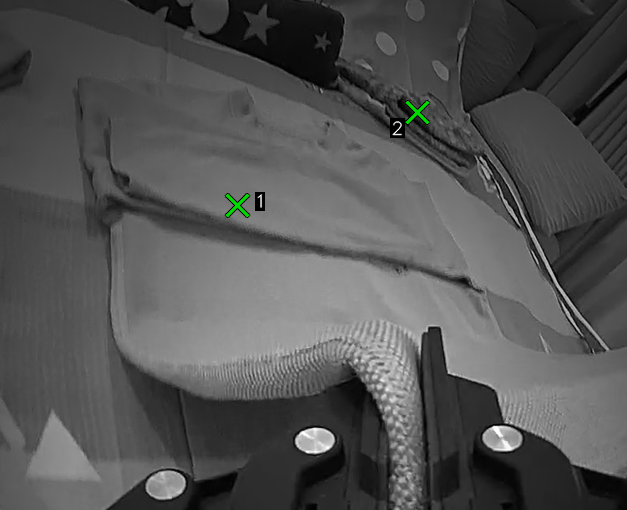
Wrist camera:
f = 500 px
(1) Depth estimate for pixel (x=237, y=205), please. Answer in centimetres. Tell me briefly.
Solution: About 36.8 cm.
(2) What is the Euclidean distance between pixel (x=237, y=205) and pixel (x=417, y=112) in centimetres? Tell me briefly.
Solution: Looks like 42.4 cm.
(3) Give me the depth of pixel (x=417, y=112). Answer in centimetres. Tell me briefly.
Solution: Roughly 69.4 cm from the viewpoint.
